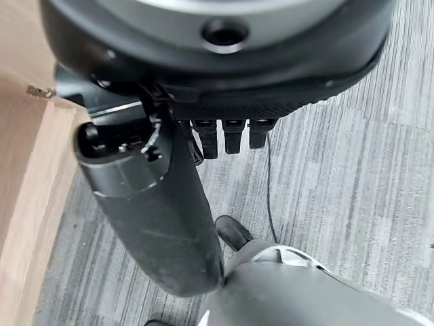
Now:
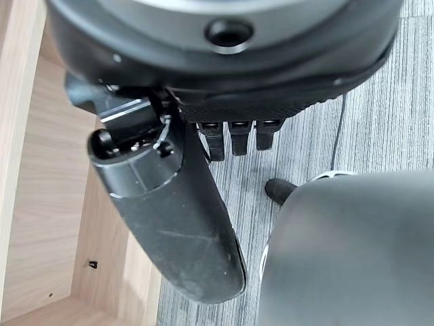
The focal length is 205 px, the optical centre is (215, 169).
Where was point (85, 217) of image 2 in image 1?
out of view
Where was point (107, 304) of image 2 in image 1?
out of view
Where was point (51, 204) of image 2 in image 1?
out of view
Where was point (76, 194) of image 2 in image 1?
out of view
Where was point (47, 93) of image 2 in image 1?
out of view
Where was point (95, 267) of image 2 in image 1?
out of view
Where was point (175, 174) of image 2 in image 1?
moved
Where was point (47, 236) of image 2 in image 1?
out of view
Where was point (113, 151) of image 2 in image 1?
on the gripper
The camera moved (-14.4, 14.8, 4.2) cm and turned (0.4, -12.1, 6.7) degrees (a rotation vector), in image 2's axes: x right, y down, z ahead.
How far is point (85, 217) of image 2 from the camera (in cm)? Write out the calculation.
In image 1: out of view, so can't triangulate
Depth ~ 64.2 cm
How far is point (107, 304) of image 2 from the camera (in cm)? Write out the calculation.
In image 1: out of view, so can't triangulate
Depth ~ 57.9 cm
